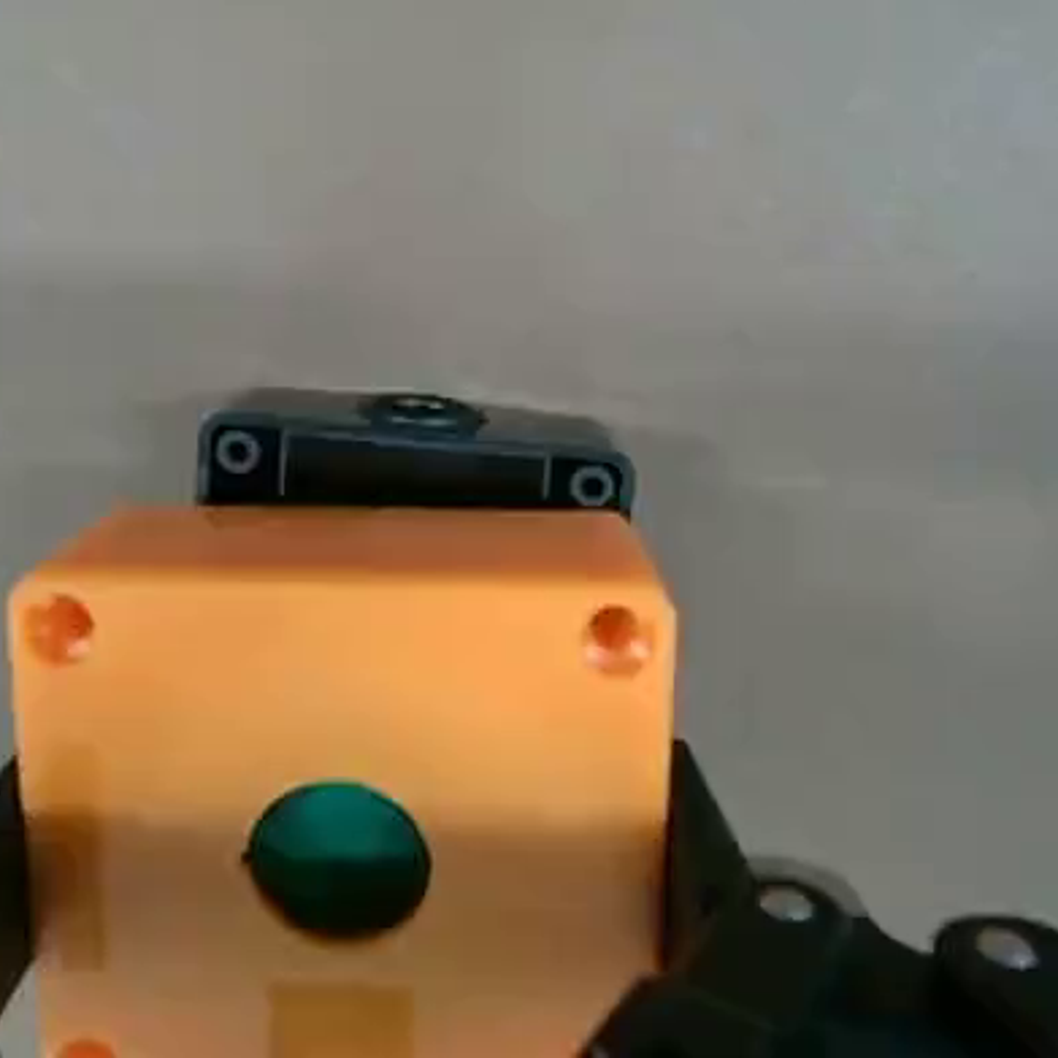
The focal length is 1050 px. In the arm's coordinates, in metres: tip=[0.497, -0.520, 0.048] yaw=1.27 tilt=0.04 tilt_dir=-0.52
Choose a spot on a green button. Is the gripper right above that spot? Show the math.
Green button: pixel (334, 859)
Going straight down, the gripper lands at: (363, 763)
Error right in the image ≈ -0.001 m
Error up in the image ≈ 0.006 m, ignoring height (the point only appears below the landing spot because of the viewpoint)
Image right, in the arm's axes = (cos(yaw), sin(yaw)) = (cos(1.27), sin(1.27)) = (0.296, 0.955)
Image up, in the arm's axes = (-sin(yaw), cos(yaw)) = (-0.955, 0.296)
Move = error right × image right + error up × image up = -0.001 × (0.296, 0.955) + 0.006 × (-0.955, 0.296) = (-0.006, 0.001) m
Target = tip + move = (0.497, -0.520) + (-0.006, 0.001) = (0.491, -0.519) m
Distance to move = √((-0.006)² + 0.001²) = 0.006 m
Lined up (within 0.02 m)? 0.006 < 0.02, so yes
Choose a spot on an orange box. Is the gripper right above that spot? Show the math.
Orange box: pixel (339, 707)
Going straight down, the gripper lands at: (363, 763)
Error right in the image ≈ 0.000 m
Error up in the image ≈ 0.025 m
Image right, in the arm's axes = (cos(yaw), sin(yaw)) = (cos(1.27), sin(1.27)) = (0.296, 0.955)
Image up, in the arm's axes = (-sin(yaw), cos(yaw)) = (-0.955, 0.296)
Move = error right × image right + error up × image up = 0.000 × (0.296, 0.955) + 0.025 × (-0.955, 0.296) = (-0.024, 0.007) m
Target = tip + move = (0.497, -0.520) + (-0.024, 0.007) = (0.473, -0.513) m
Distance to move = √((-0.024)² + 0.007²) = 0.025 m
Lined up (within 0.02 m)? 0.025 ≥ 0.02, so no
